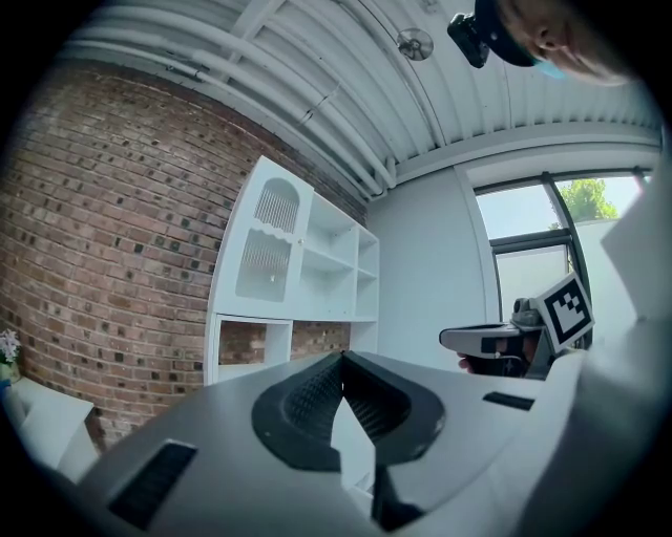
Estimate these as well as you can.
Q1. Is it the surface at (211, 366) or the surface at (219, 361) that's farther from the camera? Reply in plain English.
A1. Of the surface at (211, 366) and the surface at (219, 361), the one with the larger depth is the surface at (219, 361).

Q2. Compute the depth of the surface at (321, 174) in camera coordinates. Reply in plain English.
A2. The surface at (321, 174) lies at roughly 130.9 centimeters from the camera.

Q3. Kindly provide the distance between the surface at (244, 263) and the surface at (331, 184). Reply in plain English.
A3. Measured in 3D, the distance from the surface at (244, 263) to the surface at (331, 184) is 123.9 centimeters.

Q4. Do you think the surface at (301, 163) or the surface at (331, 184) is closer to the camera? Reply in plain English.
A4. Of the surface at (301, 163) and the surface at (331, 184), the camera is closer to the surface at (301, 163).

